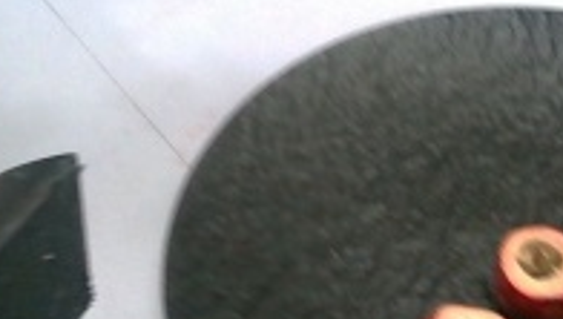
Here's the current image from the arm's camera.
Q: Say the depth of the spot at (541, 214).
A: 20.3 cm
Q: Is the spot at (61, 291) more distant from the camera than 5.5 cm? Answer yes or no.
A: Yes
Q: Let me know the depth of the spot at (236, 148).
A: 24.2 cm
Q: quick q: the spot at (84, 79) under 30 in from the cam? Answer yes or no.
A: Yes
